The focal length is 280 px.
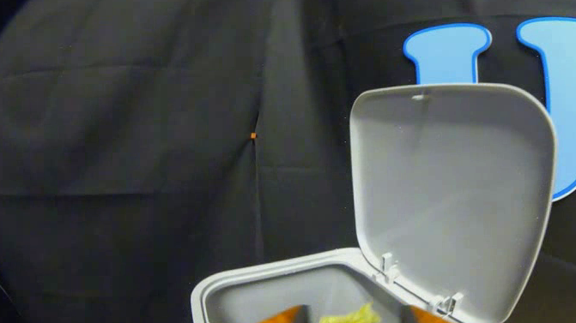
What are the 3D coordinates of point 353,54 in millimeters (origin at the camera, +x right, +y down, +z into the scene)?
(139, -293, 595)

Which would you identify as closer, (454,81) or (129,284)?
(454,81)

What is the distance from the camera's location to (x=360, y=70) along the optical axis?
0.580 metres

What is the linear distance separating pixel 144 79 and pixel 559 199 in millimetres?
933

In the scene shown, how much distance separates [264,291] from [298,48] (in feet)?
2.427

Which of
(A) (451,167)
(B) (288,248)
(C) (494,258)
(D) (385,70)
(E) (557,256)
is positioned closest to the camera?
(C) (494,258)

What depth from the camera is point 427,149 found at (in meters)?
0.180

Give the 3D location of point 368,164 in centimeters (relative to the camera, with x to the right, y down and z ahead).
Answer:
(7.5, 0.3, 24.9)

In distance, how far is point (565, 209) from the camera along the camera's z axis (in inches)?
8.06

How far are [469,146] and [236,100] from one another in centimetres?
61.3

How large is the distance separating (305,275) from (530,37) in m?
0.445

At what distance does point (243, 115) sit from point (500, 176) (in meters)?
0.646

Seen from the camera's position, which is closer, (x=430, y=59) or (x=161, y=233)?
(x=430, y=59)

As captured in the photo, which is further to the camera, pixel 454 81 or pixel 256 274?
pixel 454 81

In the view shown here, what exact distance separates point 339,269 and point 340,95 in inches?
20.42

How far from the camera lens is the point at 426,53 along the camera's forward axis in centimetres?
39.9

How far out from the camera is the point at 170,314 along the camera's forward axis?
2.446ft

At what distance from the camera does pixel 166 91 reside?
0.683m

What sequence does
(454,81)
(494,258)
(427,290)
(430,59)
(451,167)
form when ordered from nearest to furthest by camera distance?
(494,258), (451,167), (427,290), (454,81), (430,59)

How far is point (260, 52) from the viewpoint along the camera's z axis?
0.697 meters

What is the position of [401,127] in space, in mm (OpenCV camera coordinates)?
(88, -33, 202)

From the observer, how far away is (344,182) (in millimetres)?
707

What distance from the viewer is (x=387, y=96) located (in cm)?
21.0
